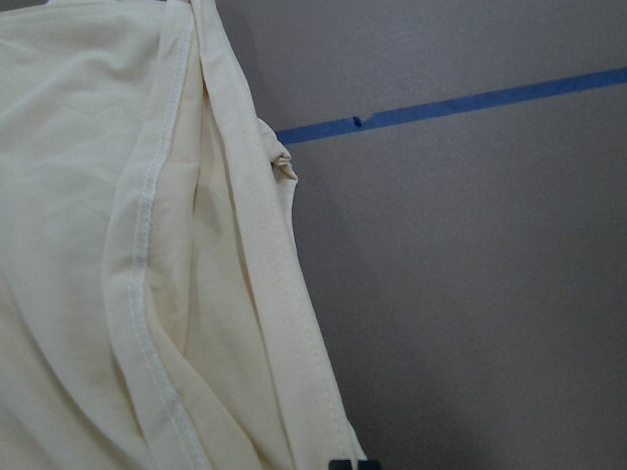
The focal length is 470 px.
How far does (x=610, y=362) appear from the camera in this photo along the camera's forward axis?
213 mm

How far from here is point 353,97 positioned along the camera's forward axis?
0.901ft

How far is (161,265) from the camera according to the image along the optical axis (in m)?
0.213

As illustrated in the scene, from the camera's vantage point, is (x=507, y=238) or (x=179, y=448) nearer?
(x=179, y=448)

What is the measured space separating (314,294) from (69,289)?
0.116 m

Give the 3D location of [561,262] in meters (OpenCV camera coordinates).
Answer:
(0.123, 0.014, 0.231)

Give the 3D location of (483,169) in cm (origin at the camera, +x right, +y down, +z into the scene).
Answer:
(9.2, -3.5, 25.2)

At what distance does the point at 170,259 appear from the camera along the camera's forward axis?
0.704 feet

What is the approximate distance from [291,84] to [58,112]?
0.435 ft

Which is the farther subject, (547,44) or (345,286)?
(547,44)

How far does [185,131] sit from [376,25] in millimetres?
140

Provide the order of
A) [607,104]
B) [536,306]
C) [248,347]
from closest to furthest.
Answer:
[248,347] < [536,306] < [607,104]

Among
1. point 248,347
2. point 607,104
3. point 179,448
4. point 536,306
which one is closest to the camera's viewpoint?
point 179,448

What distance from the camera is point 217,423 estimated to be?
0.607 ft

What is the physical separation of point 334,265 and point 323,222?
0.025 meters

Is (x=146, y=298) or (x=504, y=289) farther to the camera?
(x=504, y=289)

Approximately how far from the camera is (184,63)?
0.855 feet

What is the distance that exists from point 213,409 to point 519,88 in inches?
9.30

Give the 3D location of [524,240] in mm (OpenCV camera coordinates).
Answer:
(107, 3, 236)

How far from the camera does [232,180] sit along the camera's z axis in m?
0.220

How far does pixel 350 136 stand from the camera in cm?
26.5

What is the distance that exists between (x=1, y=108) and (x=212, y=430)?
21.7 centimetres

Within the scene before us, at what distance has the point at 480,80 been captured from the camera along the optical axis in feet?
0.894
